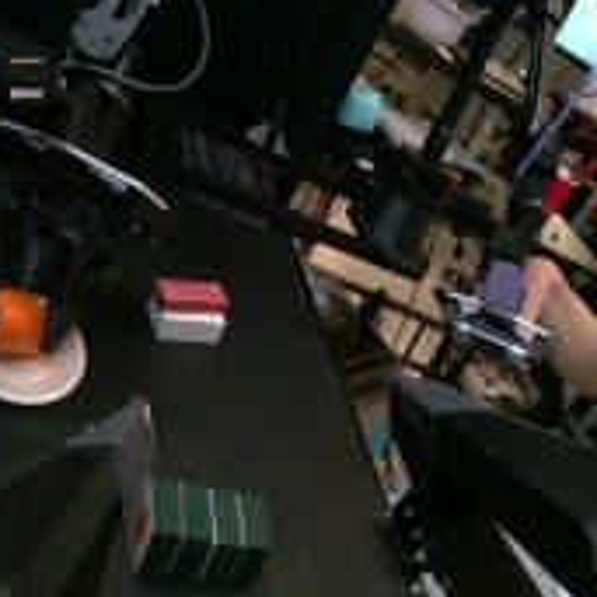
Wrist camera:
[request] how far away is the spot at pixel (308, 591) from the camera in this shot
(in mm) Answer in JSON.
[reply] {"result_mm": 418}
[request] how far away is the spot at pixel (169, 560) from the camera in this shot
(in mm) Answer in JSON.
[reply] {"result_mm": 353}
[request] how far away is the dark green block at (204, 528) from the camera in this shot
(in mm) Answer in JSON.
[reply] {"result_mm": 359}
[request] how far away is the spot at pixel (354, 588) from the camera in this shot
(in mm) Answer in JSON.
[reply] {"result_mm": 444}
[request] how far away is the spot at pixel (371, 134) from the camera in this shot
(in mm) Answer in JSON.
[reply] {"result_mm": 1102}
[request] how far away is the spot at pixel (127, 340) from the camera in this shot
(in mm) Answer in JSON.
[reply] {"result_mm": 489}
